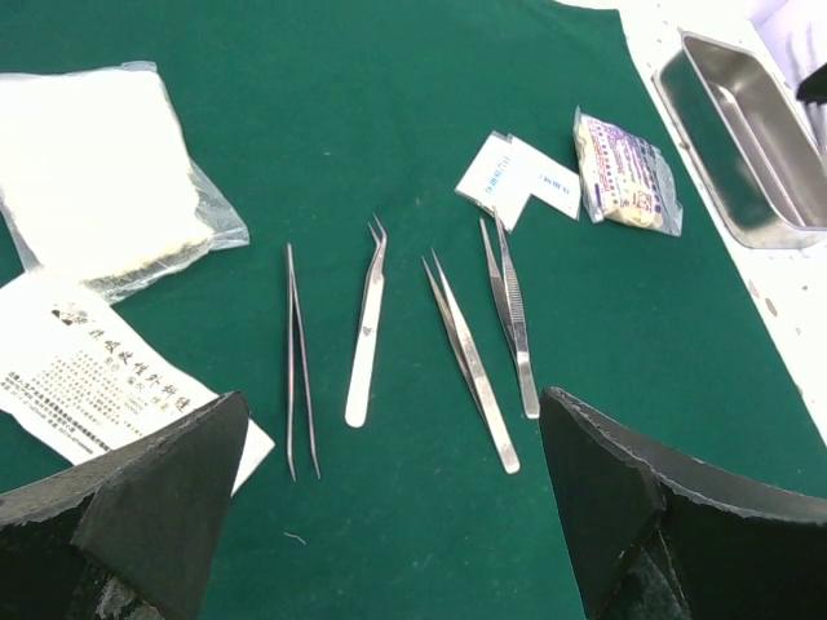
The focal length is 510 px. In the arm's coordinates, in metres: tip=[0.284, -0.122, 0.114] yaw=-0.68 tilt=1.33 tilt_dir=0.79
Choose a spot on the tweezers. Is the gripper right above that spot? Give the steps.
Tweezers: at (469, 361)
Spot straight below the gripper: (317, 459)
Offset right in the picture ~ 0.081 m
Offset up in the picture ~ 0.060 m
Picture right, in the arm's axes = (cos(yaw), sin(yaw)) = (cos(-0.68), sin(-0.68)) = (0.778, -0.629)
Picture up, in the arm's axes = (-sin(yaw), cos(yaw)) = (0.629, 0.778)
Move = offset right * picture right + offset up * picture up = 0.081 * (0.778, -0.629) + 0.060 * (0.629, 0.778) = (0.101, -0.004) m
New position = tip + move = (0.284, -0.122) + (0.101, -0.004) = (0.385, -0.126) m
Length of the move = sqrt(0.101**2 + (-0.004)**2) = 0.101 m
Lined up (within 0.02 m)? 0.101 >= 0.02, so no
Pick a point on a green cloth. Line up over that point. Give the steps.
Green cloth: at (331, 115)
Spot straight below the gripper: (317, 459)
Offset right in the picture ~ -0.011 m, ignoring height (the point only appears right of the landing spot because of the viewpoint)
Offset up in the picture ~ 0.215 m
Picture right, in the arm's axes = (cos(yaw), sin(yaw)) = (cos(-0.68), sin(-0.68)) = (0.778, -0.629)
Picture up, in the arm's axes = (-sin(yaw), cos(yaw)) = (0.629, 0.778)
Move = offset right * picture right + offset up * picture up = -0.011 * (0.778, -0.629) + 0.215 * (0.629, 0.778) = (0.127, 0.174) m
New position = tip + move = (0.284, -0.122) + (0.127, 0.174) = (0.411, 0.052) m
Length of the move = sqrt(0.127**2 + 0.174**2) = 0.215 m
Lined up before moving (within 0.02 m)? 0.215 >= 0.02, so no
